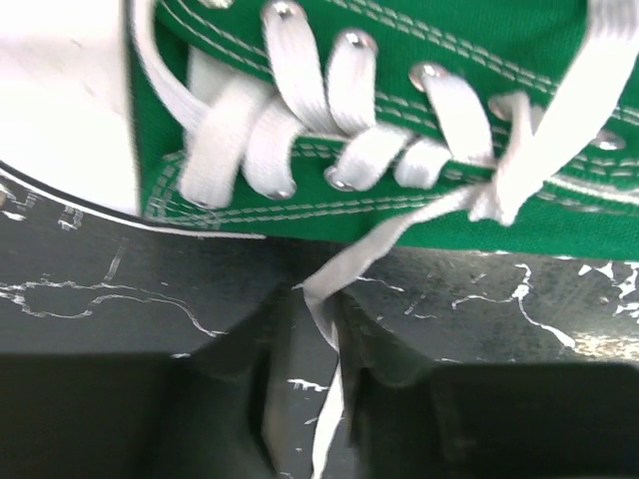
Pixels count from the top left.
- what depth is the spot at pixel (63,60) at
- 8.9 cm
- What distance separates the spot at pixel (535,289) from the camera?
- 15.8 cm
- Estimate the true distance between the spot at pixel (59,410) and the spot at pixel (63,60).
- 8.8 cm
